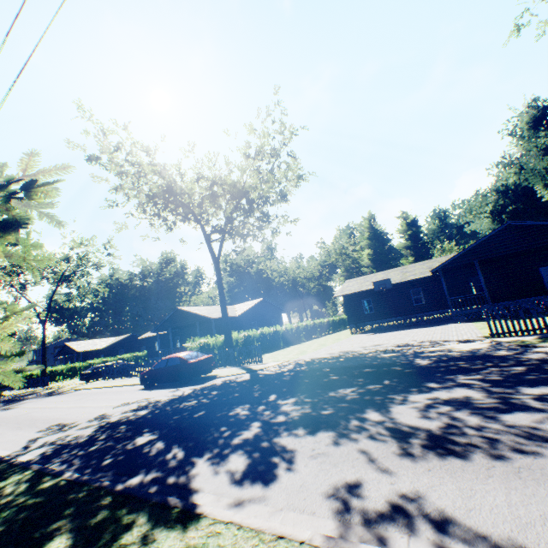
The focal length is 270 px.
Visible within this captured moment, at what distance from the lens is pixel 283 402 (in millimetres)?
7699

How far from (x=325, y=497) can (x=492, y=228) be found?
44.6 m

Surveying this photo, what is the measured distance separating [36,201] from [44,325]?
4825 cm

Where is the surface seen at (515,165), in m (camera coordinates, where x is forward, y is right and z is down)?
(37.31, 32.82, -14.75)

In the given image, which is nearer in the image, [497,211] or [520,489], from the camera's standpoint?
[520,489]

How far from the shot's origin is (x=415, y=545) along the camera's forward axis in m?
2.42

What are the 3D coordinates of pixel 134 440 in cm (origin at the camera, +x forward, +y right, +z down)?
(675, -343, 411)

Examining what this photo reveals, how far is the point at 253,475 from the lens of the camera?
409cm

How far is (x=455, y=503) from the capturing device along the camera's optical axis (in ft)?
9.23

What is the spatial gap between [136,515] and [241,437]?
254 cm

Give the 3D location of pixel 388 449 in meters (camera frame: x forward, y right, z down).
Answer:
(4.11, 1.72, 2.64)

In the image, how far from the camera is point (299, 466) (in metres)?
4.12

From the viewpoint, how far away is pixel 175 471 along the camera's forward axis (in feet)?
15.4

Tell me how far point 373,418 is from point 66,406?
1659 cm

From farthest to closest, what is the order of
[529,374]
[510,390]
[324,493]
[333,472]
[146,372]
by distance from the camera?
[146,372] > [529,374] > [510,390] > [333,472] > [324,493]

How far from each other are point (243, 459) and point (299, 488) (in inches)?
57.0

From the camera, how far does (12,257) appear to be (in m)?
2.62

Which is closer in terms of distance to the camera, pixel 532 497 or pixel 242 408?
pixel 532 497

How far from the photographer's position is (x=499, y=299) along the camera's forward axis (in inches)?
952

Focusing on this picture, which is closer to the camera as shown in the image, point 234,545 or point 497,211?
point 234,545

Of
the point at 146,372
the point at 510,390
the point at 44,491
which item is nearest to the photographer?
the point at 44,491

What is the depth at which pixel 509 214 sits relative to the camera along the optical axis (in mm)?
34281

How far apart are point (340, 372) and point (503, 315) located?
7.43 metres
